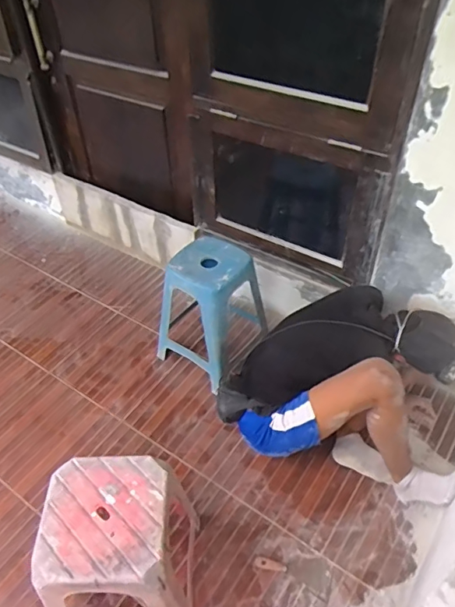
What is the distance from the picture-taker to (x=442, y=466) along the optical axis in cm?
162.1

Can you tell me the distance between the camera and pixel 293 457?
163.8 cm

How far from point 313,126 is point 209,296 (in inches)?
23.73

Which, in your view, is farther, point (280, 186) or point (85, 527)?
point (280, 186)

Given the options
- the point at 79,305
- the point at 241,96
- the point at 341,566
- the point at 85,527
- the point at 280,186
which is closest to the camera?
the point at 85,527

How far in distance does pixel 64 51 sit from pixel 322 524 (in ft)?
6.970

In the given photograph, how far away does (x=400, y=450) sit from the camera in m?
1.369

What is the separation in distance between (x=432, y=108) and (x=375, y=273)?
0.571 metres

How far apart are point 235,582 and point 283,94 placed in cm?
145.1

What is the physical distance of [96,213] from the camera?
7.844 feet

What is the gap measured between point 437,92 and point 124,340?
1.367 meters

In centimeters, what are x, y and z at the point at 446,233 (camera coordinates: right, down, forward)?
(64.1, -20.6, 146.5)

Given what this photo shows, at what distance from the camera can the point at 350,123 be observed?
1.425m

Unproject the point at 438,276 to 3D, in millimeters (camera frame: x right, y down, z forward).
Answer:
(661, -85, 1564)

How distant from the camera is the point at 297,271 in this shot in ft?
6.255

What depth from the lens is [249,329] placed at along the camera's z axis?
2066mm

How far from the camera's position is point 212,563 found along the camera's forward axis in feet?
4.621

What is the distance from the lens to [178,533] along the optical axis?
1465 millimetres

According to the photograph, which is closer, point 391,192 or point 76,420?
point 391,192

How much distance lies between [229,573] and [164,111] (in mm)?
1642

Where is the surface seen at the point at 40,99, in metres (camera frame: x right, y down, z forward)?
(-0.861, -0.938, 2.232)

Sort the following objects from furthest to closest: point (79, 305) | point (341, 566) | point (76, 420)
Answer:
point (79, 305)
point (76, 420)
point (341, 566)

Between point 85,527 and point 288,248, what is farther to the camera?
point 288,248
